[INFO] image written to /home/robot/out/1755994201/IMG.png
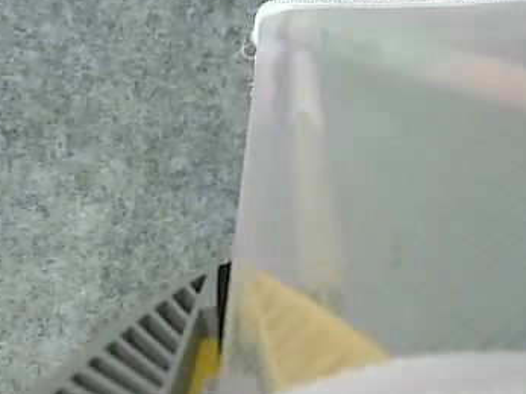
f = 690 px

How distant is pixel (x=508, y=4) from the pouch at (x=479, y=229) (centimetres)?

9.0 centimeters.

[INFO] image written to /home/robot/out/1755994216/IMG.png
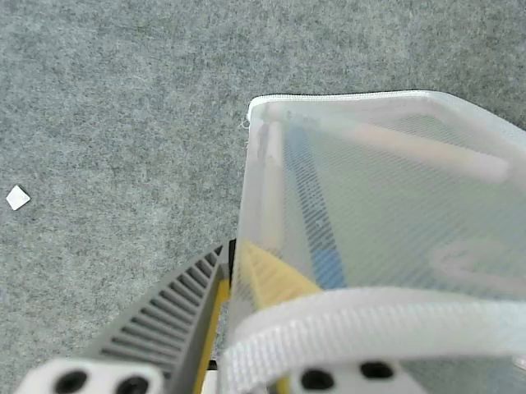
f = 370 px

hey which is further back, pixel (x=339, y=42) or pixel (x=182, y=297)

Pixel (x=339, y=42).

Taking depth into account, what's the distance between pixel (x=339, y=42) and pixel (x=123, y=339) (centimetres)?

23.5 centimeters.

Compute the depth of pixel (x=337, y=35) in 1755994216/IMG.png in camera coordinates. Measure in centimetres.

25.0 centimeters.

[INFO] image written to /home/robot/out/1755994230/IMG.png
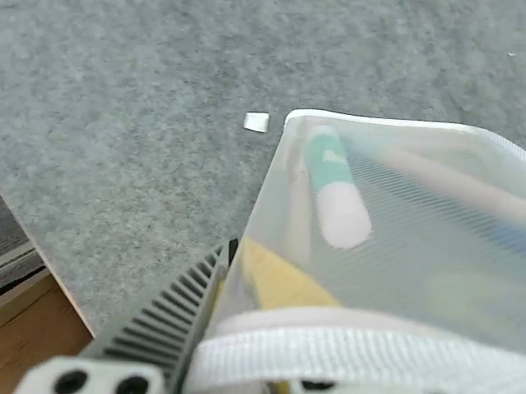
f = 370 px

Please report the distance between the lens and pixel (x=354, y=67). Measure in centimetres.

24.6 centimeters.

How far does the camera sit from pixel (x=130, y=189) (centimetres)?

25.1 centimeters.

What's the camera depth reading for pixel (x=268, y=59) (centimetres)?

24.2 centimeters.

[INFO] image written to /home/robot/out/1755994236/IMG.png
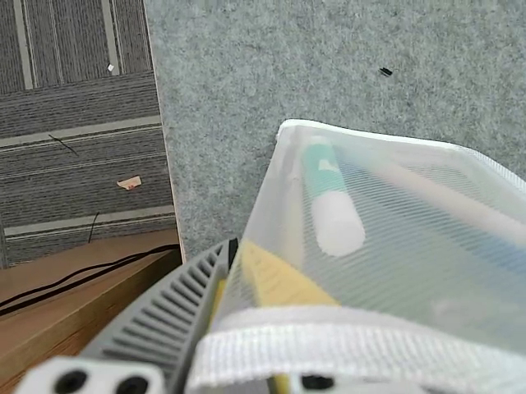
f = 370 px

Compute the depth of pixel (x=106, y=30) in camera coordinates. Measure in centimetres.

105.0 centimeters.

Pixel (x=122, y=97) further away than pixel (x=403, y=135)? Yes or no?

Yes.

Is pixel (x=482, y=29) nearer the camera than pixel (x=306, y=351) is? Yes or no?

No.

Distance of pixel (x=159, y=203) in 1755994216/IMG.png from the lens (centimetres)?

25.8 centimeters.

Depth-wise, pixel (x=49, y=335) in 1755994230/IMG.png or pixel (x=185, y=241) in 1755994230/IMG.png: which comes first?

Pixel (x=185, y=241) in 1755994230/IMG.png.

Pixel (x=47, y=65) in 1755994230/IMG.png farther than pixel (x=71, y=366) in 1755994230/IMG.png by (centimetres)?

17.8 centimeters.

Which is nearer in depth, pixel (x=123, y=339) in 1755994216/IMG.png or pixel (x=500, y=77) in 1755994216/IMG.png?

Pixel (x=123, y=339) in 1755994216/IMG.png.

